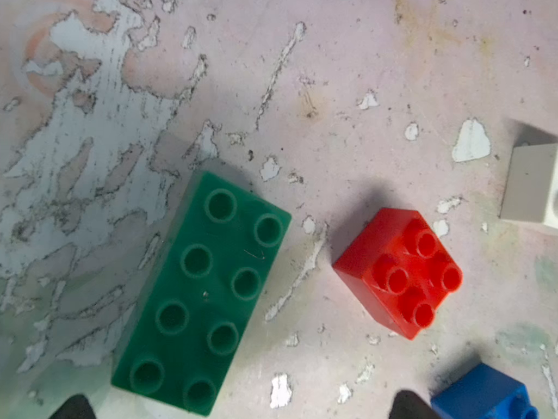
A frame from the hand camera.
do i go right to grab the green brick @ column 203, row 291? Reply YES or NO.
NO
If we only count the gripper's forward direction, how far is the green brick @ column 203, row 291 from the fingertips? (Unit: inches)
0.8
